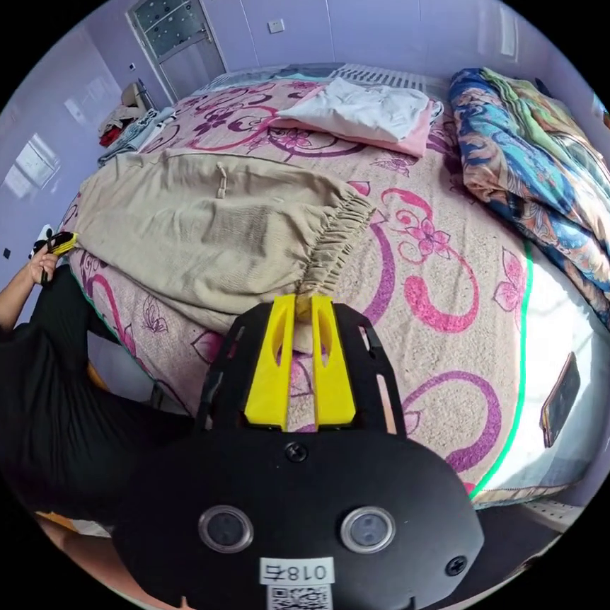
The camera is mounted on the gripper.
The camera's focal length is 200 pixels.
1. Range to point <150, 246>? Answer in a sentence.
Point <150, 246> is at a depth of 232 mm.
2. I need to know which of point <430, 340> and point <355, 141> is farther from the camera. Answer in a sentence.
Of point <430, 340> and point <355, 141>, the camera is farther from point <355, 141>.
3. How far does point <437, 216> lie from the point of view of this shot? Answer in a sentence.
In this image, the depth of point <437, 216> is roughly 213 mm.
4. From the camera, how far is point <347, 157>? Answer in a sentence.
The depth of point <347, 157> is 268 mm.
